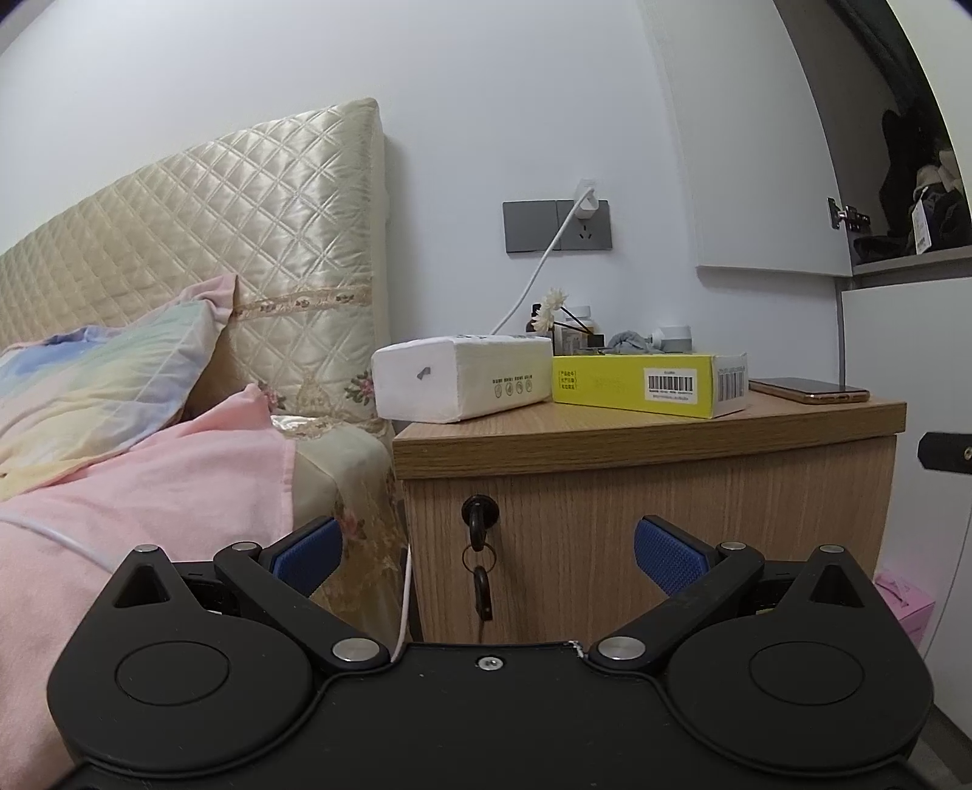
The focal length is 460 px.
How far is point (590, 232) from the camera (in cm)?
68.6
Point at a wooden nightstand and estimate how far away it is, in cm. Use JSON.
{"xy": [788, 478], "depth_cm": 27.3}
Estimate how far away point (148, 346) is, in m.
0.430
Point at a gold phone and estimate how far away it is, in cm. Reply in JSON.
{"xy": [805, 391], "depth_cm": 29.6}
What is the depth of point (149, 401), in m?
0.381
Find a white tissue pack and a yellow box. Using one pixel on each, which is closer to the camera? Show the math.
White tissue pack: pixel (433, 380), depth: about 31.1 cm
Yellow box: pixel (686, 385), depth: about 27.4 cm
Depths: 27.4 < 31.1
Answer: yellow box
